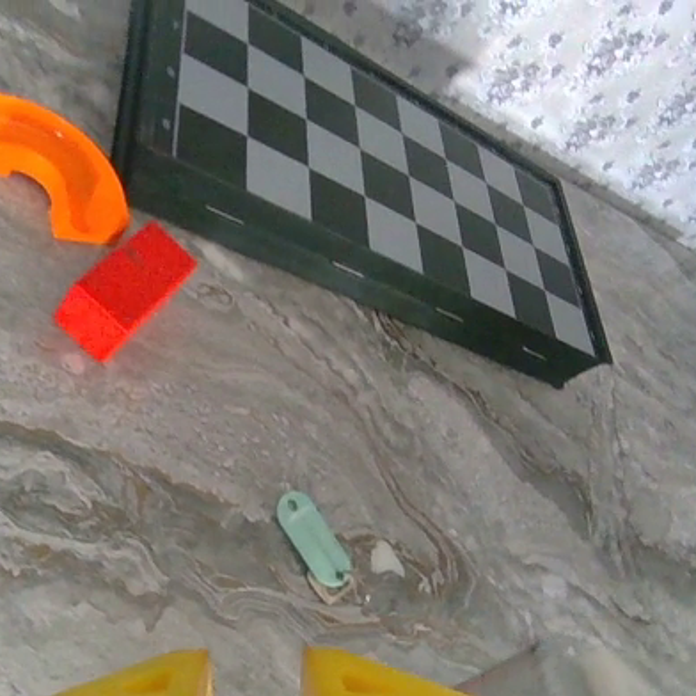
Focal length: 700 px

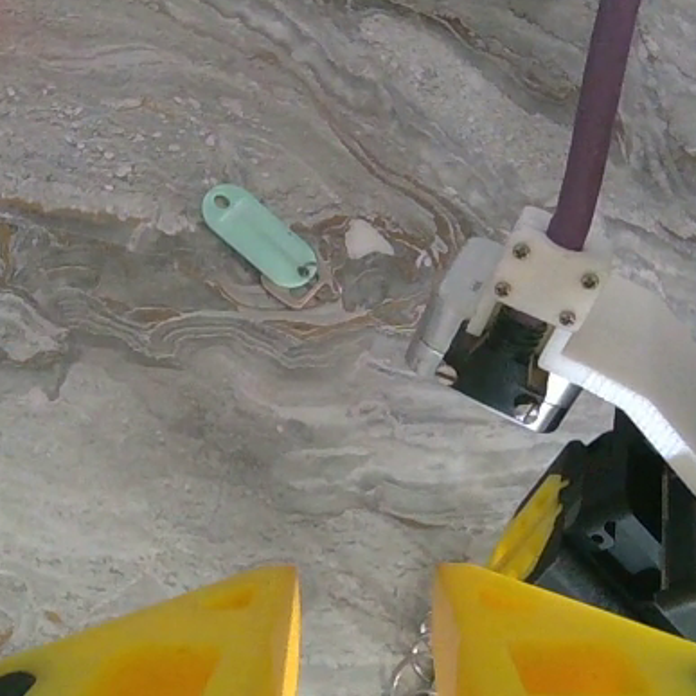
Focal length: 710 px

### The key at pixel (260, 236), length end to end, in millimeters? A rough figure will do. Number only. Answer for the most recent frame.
55

